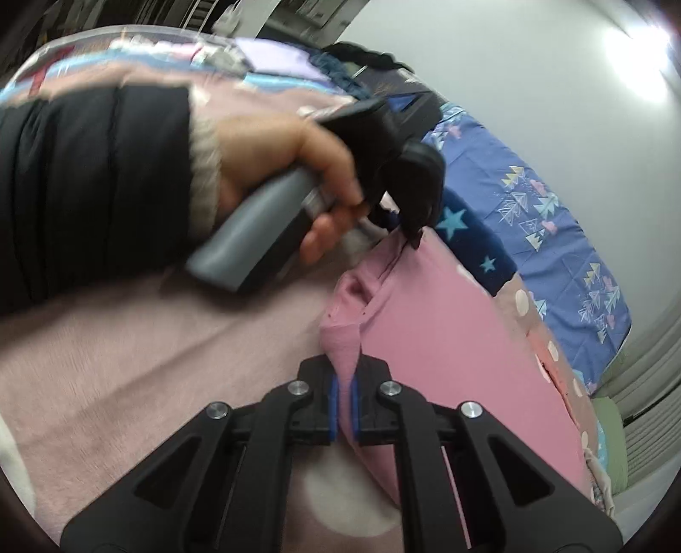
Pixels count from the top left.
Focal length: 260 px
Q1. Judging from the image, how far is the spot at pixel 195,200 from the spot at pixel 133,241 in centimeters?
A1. 3.1 cm

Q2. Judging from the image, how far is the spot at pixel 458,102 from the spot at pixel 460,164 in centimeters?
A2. 40.7 cm

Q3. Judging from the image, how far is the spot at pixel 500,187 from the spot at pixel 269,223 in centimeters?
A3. 109.7 cm

